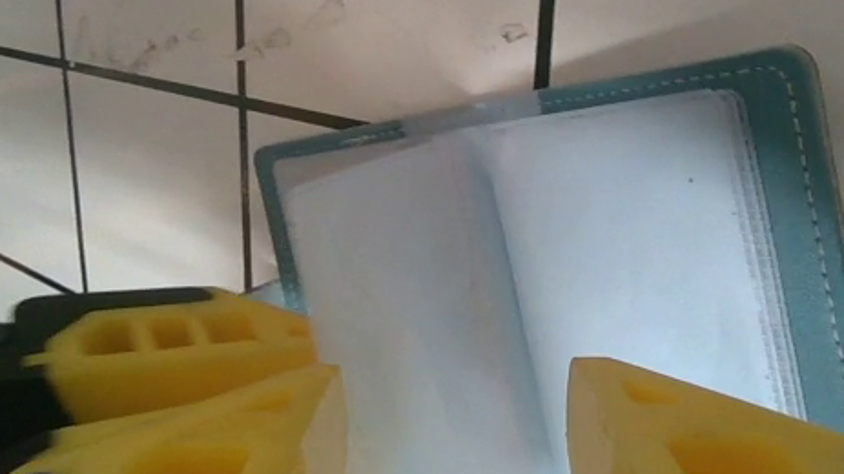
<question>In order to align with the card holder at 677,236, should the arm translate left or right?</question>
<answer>Right.</answer>
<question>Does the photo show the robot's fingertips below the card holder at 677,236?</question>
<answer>Yes.</answer>
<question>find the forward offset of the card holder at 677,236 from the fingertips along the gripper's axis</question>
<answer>4.6 centimeters.</answer>
